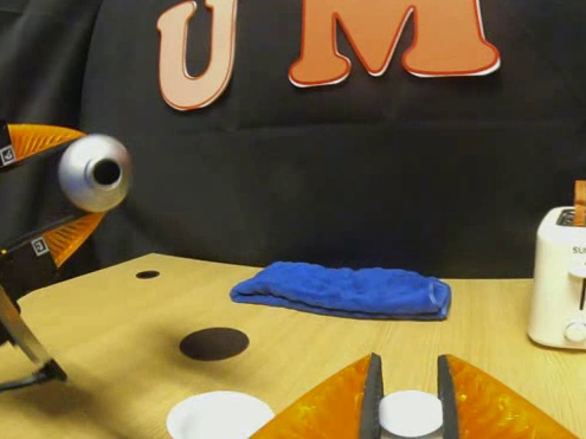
Looking at this photo, is the folded blue cloth located at 342,292 or the white lid located at 410,414 farther from where the picture was taken? Answer in a sentence.
Looking at the folded blue cloth located at 342,292 and the white lid located at 410,414, the one further back is the folded blue cloth.
The dark round coaster located at 213,343 is how far from the camera (cm)? Roughly is fine. Answer in a sentence.
Seen from the camera, the dark round coaster located at 213,343 lies at a depth of 51 cm.
Distance of pixel 297,431 from the lens (cm)? Roughly is fine. Answer in a sentence.
The camera's distance to pixel 297,431 comes out to 10 cm.
Depth difference? pixel 232,260 vs. pixel 541,303. [cm] Roughly is fine. Answer in a sentence.
Taking pixel 541,303 as the reference, pixel 232,260 is farther away by 54 cm.
distance camera the toaster located at 585,278
[cm] Roughly is fine. Answer in a sentence.
The camera sees the toaster located at 585,278 at a depth of 30 cm.
how far between the folded blue cloth located at 342,292 and the toaster located at 585,278
[cm] Roughly is fine. Answer in a sentence.
The toaster located at 585,278 lies at a distance from the folded blue cloth located at 342,292 of about 37 cm.
